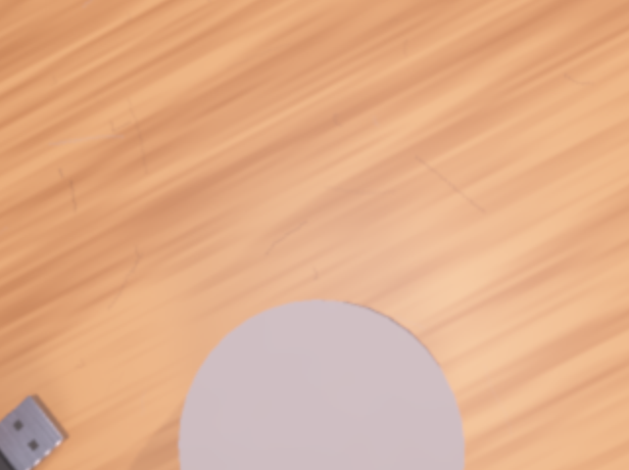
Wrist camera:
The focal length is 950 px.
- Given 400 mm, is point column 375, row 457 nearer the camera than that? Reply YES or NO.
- YES
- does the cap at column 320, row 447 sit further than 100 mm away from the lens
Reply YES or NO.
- YES
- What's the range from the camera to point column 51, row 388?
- Its depth is about 210 mm.
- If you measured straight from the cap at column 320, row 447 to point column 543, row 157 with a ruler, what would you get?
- Around 76 mm.
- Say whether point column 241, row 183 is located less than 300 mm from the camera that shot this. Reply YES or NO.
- YES
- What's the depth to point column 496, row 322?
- Depth: 202 mm.
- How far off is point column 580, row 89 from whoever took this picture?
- It's 203 mm away.
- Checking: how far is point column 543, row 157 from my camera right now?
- 203 mm from the camera.
